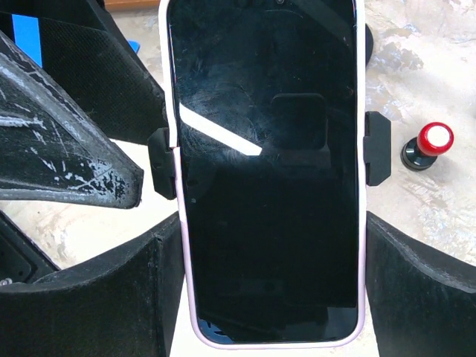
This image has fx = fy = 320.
Suppose a sheet of paper hides the photo's right half. Would most of the red-capped knob be hidden? Answer: yes
The red-capped knob sits toward which compass direction, east or west, if this photo was taken with the camera level and looking south? Answer: west
If you ran a tape measure from the lens to each object, which of the red-capped knob or the phone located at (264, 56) would give the smaller reading? Answer: the phone
Judging sizes from this photo as if everything were the same distance away, would you overestimate or underestimate the size of the phone relative to the red-capped knob? Answer: overestimate
